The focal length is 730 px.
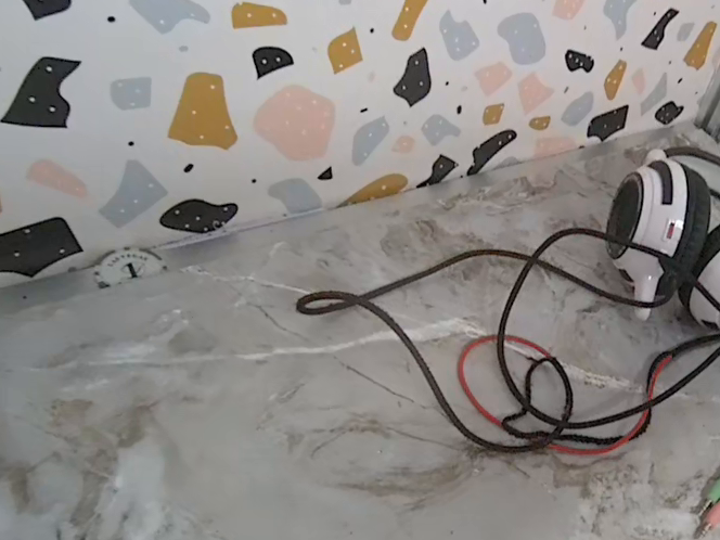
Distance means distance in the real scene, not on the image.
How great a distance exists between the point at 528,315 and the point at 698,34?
0.384 metres

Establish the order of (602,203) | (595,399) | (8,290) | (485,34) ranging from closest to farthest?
(595,399) → (8,290) → (485,34) → (602,203)

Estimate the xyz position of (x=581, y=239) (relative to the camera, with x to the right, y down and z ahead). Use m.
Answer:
(0.186, -0.026, 0.608)

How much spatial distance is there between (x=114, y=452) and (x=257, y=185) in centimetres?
20.8

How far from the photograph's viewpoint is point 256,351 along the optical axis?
19.54 inches

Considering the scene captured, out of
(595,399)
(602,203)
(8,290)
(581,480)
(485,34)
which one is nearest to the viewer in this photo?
(581,480)

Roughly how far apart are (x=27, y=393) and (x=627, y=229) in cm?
38.4

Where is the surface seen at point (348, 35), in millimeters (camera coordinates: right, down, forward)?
(0, -143, 534)

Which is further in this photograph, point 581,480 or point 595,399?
point 595,399

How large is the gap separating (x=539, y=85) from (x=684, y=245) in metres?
0.211

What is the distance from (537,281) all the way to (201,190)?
9.40 inches

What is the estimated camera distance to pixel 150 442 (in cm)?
44.9

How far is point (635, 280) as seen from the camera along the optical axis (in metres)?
0.542

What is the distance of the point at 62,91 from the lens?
0.480 meters

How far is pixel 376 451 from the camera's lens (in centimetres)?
45.5

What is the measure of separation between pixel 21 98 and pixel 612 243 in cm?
37.6

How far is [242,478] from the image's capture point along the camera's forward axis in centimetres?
43.8

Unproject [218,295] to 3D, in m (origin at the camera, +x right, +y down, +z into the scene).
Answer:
(-0.081, 0.018, 0.524)

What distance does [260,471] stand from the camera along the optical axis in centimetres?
44.0

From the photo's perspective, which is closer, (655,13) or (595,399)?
(595,399)

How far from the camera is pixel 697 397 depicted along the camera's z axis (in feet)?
1.659

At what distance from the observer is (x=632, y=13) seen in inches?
25.50

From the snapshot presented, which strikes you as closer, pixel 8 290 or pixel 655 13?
pixel 8 290
